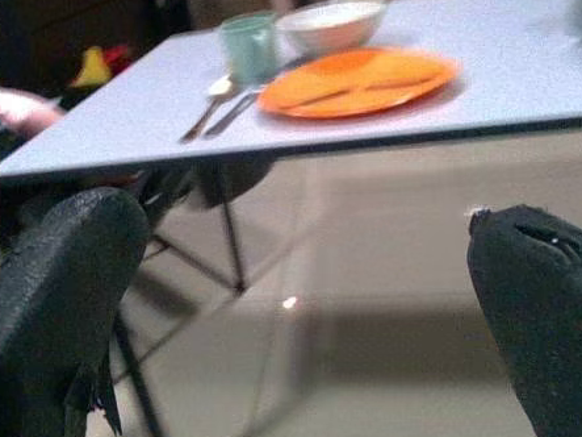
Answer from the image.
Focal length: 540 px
pixel [289, 99] distance from lens - 0.607 meters
range to pixel [84, 385] - 0.073 meters
measured depth of pixel [225, 145] - 0.543 meters
pixel [495, 302] distance to camera - 0.094 meters
pixel [80, 116] distance from lens - 0.729 meters
